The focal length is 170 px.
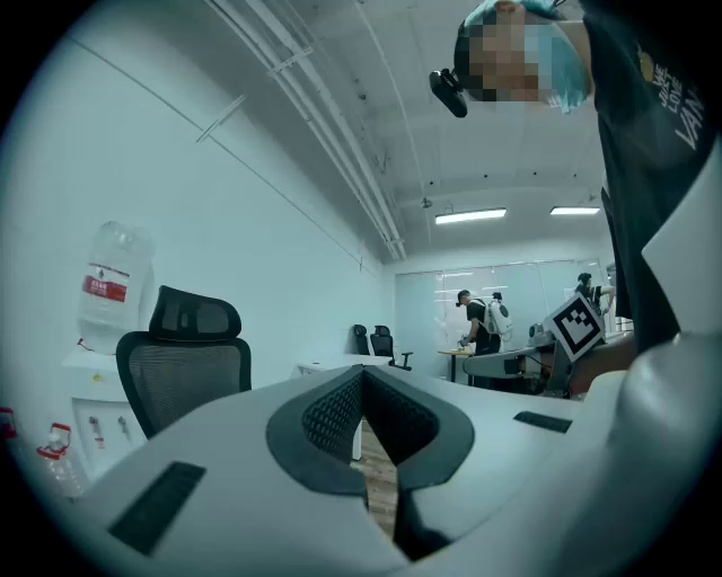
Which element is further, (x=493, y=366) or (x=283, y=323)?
(x=283, y=323)

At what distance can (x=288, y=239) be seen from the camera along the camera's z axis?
4.679 ft

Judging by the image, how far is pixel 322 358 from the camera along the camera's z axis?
166.8 cm

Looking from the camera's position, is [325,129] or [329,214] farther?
[329,214]

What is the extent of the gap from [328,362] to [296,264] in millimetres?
991

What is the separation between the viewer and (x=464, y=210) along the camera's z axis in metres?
3.446

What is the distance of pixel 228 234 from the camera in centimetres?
91.3

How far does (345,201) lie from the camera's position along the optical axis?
259.6 centimetres

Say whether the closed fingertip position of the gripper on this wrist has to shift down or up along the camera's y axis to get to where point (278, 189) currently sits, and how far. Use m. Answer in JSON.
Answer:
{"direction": "up", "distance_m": 0.897}

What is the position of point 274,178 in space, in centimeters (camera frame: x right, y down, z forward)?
(-77.3, -94.1, 127.2)

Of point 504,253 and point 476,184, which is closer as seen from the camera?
point 476,184

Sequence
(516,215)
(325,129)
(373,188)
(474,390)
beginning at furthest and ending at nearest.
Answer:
(516,215), (373,188), (325,129), (474,390)

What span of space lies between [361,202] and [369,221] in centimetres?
127.4

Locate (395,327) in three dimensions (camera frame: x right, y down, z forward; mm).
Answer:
(748, 963, 3732)

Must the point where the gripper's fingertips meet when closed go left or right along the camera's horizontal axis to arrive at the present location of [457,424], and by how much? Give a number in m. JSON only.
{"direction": "right", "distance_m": 0.026}

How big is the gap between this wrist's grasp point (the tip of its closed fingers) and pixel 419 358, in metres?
3.800

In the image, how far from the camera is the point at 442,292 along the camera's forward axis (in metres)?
3.610

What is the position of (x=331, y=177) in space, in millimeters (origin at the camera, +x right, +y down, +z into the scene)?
(-446, -1546, 2201)

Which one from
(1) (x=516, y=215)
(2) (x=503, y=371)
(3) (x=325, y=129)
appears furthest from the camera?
(1) (x=516, y=215)

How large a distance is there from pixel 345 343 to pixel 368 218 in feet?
8.367

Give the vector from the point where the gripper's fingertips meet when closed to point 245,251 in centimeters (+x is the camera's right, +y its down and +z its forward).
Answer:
(-81.2, -28.0, 92.4)

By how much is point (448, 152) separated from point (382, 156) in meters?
1.200

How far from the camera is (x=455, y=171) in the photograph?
2733mm

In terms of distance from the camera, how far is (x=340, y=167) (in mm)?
1685

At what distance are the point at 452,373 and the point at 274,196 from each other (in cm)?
368.5

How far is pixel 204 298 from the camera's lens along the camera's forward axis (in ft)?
1.701

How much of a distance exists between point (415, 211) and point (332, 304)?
117.16 inches
